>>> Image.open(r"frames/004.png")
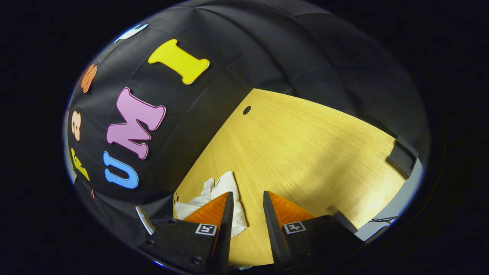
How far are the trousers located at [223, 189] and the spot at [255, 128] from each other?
Roughly 27.1 centimeters.
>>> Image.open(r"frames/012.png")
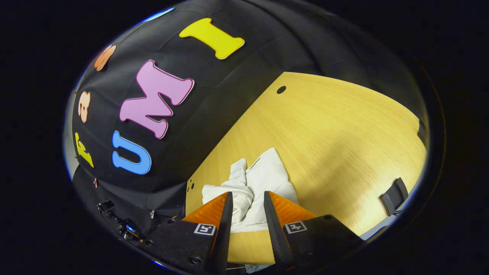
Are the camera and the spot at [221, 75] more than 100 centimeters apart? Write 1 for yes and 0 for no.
0
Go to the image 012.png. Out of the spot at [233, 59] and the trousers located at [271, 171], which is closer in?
The trousers located at [271, 171].
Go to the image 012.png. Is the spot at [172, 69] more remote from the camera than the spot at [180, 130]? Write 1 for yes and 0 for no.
0
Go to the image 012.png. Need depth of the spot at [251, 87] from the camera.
Roughly 56.9 centimeters.
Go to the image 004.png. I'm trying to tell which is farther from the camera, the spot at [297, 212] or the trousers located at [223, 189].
The trousers located at [223, 189].
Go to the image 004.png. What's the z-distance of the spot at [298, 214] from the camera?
Roughly 8.7 centimeters.
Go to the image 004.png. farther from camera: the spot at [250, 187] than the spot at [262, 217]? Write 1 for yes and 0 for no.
1
